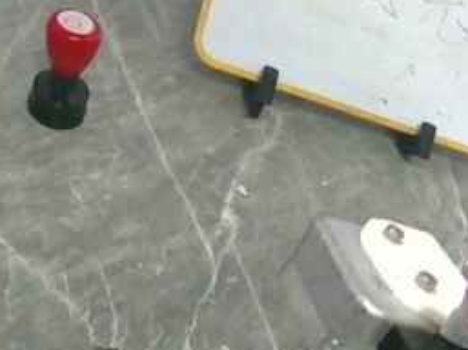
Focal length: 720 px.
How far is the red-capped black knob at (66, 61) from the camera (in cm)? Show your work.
Physical size ~ 7.9 cm
Edges: (52, 126), (78, 12)
Size in pixels = sqrt((78 - 52)**2 + (126 - 12)**2) = 117 px
Depth = focal length * physical size / size in pixels = 720 * 7.9 / 117 = 48.6 cm
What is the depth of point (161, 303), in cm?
43.9
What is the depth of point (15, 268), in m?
0.418
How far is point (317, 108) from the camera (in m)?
0.622
